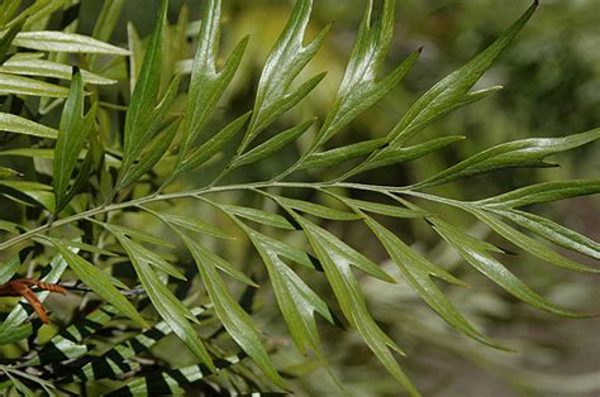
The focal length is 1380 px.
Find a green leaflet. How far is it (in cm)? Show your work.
Pixel: (232, 312)
Edges: (182, 234), (284, 388)
Apparent size = √((284 − 182)² + (388 − 234)²) = 185 px
Real size ≈ 6.5 cm
Depth = focal length × real size ÷ apparent size = 1380 × 6.5 ÷ 185 = 48.5 cm
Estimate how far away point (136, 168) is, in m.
0.529
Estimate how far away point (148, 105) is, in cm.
50.2
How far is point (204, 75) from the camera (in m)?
0.518
